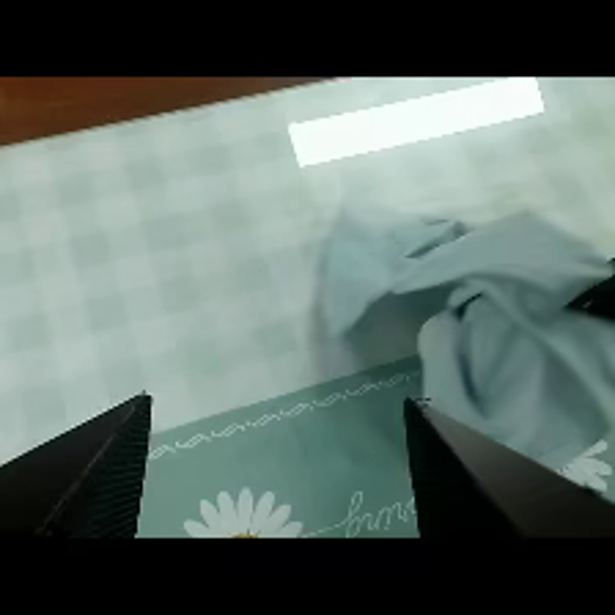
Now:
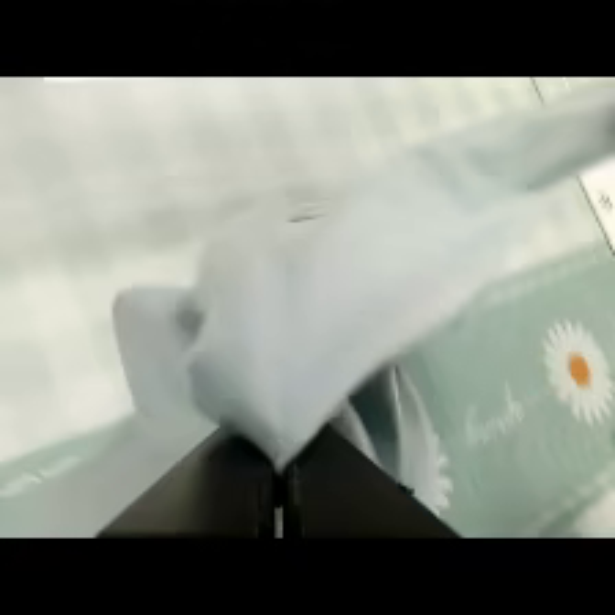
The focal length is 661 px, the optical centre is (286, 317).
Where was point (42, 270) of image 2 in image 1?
[222, 288]
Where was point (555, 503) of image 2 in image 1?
out of view
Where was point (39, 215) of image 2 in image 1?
[221, 249]
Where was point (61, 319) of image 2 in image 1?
[235, 324]
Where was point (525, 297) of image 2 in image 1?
out of view
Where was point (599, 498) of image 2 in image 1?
out of view
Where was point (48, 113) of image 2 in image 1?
[227, 174]
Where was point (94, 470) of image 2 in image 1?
[258, 438]
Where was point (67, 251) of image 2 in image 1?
[240, 273]
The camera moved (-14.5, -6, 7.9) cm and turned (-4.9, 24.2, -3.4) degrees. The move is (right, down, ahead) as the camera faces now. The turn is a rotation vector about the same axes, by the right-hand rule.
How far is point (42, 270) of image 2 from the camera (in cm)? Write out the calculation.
Match in image 1: (222, 288)
Lens distortion: small
Without the rotation = (222, 288) rotated by (4.9, -24.2, 3.4) degrees = (-89, 208)
Parallax in x = -89 - 42 = -131 px
Pixels from centre = -89 - 286 = -375 px
Depth = (focal length * move right - pixels from centre * move ahead) / parallax = (661 * (-14.5) - (-375) * 7.9) / (-131) = (-9584.5 - (-2962.5)) / (-131) = -6622 / (-131) = 50.5 cm
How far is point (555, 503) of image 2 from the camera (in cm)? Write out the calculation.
Match in image 1: out of view, so can't triangulate
Estimated depth: about 70.2 cm
